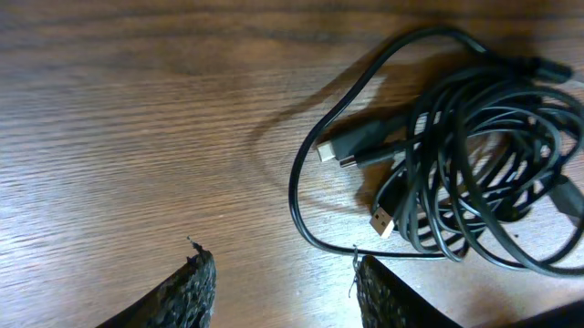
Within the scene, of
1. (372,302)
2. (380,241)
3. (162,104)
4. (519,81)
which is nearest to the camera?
(372,302)

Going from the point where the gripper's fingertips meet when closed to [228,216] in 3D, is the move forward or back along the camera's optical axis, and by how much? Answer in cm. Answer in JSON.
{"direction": "forward", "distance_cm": 4.4}

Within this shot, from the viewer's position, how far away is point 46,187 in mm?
108

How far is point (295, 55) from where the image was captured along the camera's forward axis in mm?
108

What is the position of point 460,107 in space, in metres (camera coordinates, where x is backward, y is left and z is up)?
(-0.121, -0.069, 0.023)

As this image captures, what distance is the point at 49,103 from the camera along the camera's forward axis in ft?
0.31

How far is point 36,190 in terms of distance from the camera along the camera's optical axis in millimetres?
108

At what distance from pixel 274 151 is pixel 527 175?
133mm

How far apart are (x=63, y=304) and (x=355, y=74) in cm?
17.0

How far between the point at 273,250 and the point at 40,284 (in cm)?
10.6

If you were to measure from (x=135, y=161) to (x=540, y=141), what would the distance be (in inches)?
7.25

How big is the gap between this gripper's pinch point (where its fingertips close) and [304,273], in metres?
0.09

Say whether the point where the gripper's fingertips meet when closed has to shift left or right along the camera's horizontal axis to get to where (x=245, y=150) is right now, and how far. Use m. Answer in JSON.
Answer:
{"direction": "left", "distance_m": 0.018}

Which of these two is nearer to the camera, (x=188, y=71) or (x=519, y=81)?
(x=188, y=71)

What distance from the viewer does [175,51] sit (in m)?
0.10

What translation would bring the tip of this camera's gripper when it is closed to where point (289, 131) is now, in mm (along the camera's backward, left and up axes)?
(-29, 0, 47)

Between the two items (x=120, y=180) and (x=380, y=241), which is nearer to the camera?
(x=120, y=180)

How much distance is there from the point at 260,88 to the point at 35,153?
81mm

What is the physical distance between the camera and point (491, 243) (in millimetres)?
220

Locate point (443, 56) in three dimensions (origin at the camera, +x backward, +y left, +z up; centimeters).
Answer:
(-12.5, -6.4, 4.6)

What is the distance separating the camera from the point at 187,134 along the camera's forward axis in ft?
0.37

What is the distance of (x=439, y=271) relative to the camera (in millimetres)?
221

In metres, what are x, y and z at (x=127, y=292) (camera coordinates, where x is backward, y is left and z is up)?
(-0.147, 0.083, -0.064)

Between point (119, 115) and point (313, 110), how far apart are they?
72mm

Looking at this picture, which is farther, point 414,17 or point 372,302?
point 414,17

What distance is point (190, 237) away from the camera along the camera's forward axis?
0.14m

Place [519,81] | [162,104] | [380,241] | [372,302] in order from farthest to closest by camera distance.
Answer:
[380,241] → [519,81] → [162,104] → [372,302]
